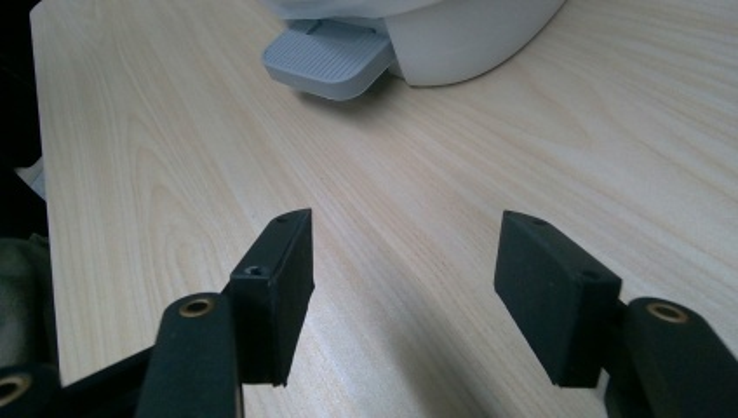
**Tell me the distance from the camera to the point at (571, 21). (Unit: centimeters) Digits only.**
18.1

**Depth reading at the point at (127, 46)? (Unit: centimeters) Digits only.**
31.6

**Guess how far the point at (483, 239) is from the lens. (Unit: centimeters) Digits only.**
13.9

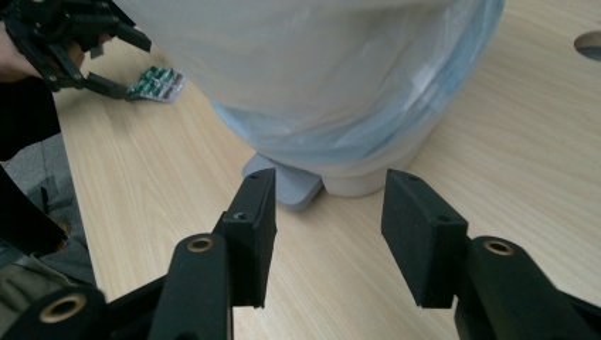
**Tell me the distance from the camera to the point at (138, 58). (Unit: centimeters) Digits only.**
46.3

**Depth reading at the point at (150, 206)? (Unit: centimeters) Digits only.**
30.2

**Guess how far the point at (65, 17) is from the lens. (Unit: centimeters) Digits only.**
34.8

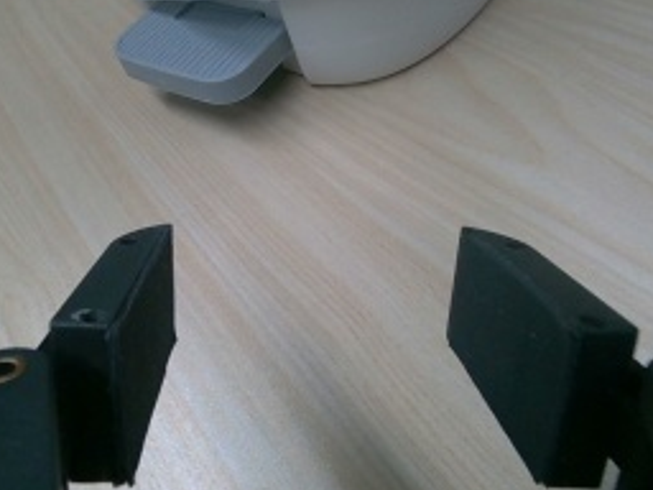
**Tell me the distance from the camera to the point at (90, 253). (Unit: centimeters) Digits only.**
19.0

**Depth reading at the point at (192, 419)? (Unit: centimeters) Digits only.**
15.2

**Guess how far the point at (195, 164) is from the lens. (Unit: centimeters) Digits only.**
20.3

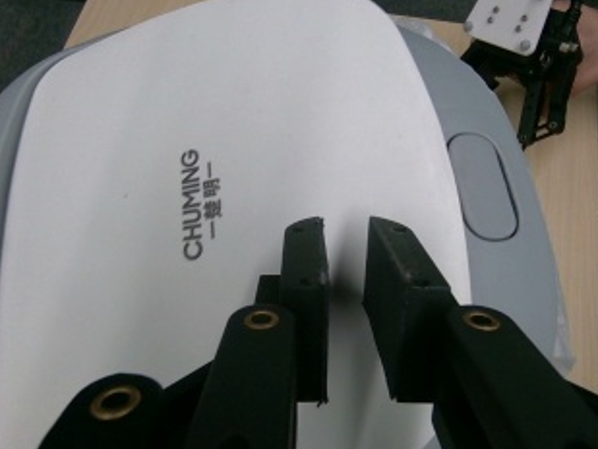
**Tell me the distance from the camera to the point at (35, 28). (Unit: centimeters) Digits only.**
137.6

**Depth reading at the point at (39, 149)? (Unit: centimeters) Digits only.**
15.1

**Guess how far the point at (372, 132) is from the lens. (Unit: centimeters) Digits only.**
11.9

